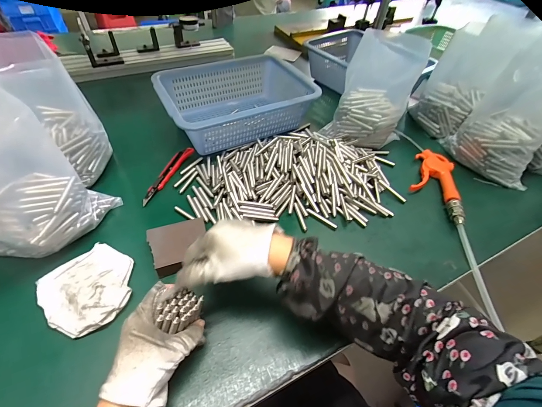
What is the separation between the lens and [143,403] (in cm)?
24.8

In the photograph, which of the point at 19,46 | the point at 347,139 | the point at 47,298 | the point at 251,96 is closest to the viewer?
the point at 47,298

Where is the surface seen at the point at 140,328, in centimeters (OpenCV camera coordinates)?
(-12.8, 12.3, 26.9)

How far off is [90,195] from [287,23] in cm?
125.9

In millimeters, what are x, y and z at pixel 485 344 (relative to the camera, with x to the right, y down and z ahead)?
(179, 118, 228)

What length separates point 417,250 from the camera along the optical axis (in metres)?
0.443

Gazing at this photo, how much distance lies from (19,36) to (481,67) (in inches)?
32.89

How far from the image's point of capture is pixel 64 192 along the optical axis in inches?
14.50

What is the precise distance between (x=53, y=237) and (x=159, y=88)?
34.0 cm

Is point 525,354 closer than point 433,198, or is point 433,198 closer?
point 525,354

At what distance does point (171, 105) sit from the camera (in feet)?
1.674

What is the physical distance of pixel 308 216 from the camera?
18.18 inches

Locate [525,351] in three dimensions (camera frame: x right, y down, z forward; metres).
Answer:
(0.206, 0.120, 0.222)

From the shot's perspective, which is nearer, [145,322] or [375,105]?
[145,322]

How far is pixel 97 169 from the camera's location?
48.5cm

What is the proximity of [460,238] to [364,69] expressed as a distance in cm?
36.1

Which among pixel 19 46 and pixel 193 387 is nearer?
pixel 193 387

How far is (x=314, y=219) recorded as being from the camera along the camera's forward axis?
1.505ft

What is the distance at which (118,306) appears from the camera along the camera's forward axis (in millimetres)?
338

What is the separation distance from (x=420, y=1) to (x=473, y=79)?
1060mm

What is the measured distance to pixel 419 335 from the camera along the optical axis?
0.826 feet

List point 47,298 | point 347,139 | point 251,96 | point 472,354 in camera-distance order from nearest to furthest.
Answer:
point 472,354, point 47,298, point 347,139, point 251,96

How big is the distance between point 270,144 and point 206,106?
9.47 inches
